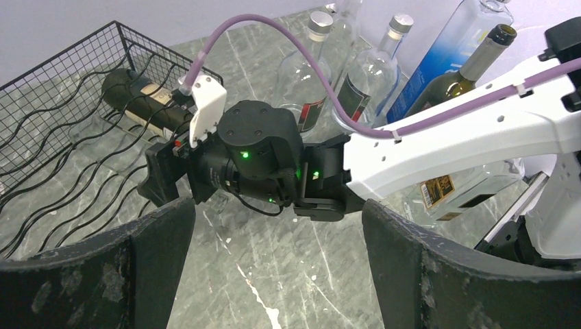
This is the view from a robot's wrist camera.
Operator: If the arm picks up objects in order from the right of the image to the left, which does it grab first, the dark green wine bottle at (453, 83) or the silver cap at (321, 20)?
a) the silver cap
b) the dark green wine bottle
Robot: b
Operator: If a laser dot intended for the dark green wine bottle at (453, 83) fell on the silver cap at (321, 20), would the dot be off to the left or right of where it should be?
a) right
b) left
Robot: b
Operator: Sorting by position in the frame with the highest in the image listed first, which of the dark green wine bottle at (453, 83) or the silver cap at (321, 20) comes first?
a) the silver cap
b) the dark green wine bottle
Robot: a
